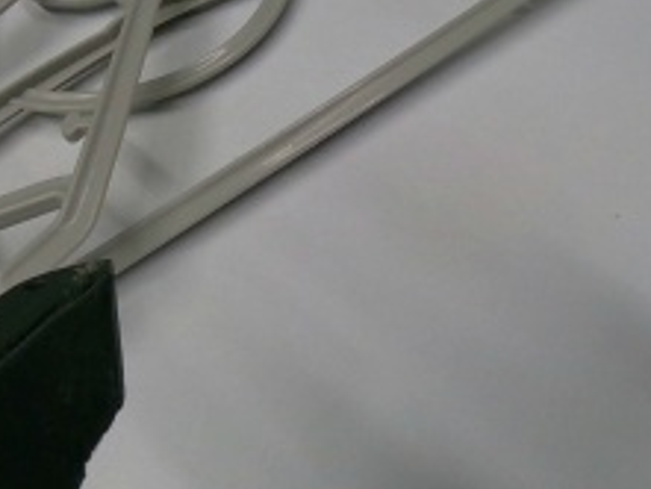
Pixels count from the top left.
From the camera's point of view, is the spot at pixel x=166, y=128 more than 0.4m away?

no

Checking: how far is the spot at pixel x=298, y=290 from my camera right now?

0.186m

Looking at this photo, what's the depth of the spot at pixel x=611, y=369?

0.159m

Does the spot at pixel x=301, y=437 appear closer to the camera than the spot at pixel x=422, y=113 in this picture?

yes

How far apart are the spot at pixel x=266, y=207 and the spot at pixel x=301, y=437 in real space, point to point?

0.074m

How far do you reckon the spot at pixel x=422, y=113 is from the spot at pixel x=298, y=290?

0.077m

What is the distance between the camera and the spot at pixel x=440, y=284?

0.180m

